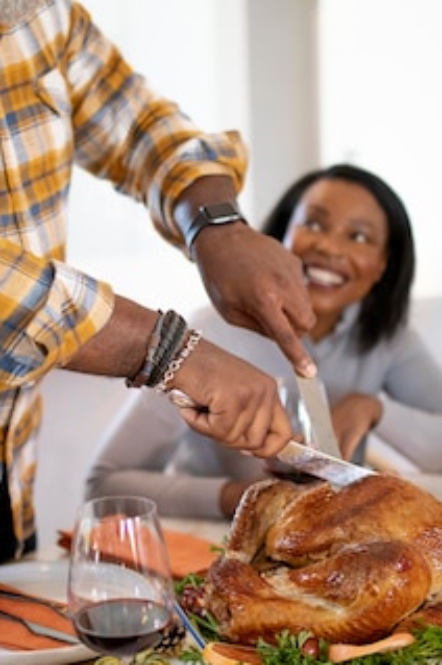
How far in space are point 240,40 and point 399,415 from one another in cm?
269

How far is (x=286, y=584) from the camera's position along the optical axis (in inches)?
53.4

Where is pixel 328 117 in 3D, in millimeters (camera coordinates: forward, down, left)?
(4541, -779, -389)

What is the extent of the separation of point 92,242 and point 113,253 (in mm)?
104

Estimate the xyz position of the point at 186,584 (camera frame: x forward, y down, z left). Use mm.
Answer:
(1443, 292, 40)

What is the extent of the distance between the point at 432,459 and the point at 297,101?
234 inches

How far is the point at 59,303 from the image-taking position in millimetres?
1310

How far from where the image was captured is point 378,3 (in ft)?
13.3

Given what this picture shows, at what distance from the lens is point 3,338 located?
4.27 feet

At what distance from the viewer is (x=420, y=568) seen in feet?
4.32

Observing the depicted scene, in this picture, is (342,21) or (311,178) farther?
(342,21)

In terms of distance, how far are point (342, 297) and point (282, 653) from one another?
127 centimetres

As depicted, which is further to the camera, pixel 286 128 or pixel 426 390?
pixel 286 128

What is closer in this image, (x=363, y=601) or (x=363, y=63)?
(x=363, y=601)

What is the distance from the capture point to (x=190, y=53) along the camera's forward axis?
4.88 metres

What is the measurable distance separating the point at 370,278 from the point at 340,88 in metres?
2.07

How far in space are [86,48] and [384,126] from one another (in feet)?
7.58

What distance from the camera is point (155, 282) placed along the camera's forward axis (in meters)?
3.69

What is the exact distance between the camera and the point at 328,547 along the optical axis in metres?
1.43

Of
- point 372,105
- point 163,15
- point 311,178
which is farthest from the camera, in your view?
point 163,15

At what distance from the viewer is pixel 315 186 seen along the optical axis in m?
2.46

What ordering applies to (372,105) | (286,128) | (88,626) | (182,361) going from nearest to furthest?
(88,626), (182,361), (372,105), (286,128)

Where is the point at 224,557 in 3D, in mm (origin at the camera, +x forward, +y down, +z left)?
(1411, 255, -4)
